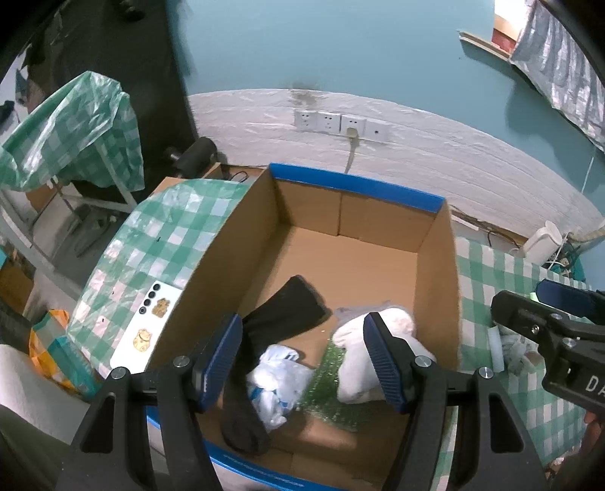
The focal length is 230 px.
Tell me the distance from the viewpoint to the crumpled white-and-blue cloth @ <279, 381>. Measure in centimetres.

19.7 centimetres.

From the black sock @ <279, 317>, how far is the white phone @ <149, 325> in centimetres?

19.6 centimetres.

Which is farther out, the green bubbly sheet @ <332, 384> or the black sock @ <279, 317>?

The black sock.

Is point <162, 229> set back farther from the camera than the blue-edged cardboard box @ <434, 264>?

Yes.

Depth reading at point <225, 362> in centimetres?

8.4 centimetres.

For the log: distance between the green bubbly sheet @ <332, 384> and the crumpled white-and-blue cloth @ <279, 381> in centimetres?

5.6 centimetres.

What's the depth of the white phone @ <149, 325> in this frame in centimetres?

26.8 centimetres.

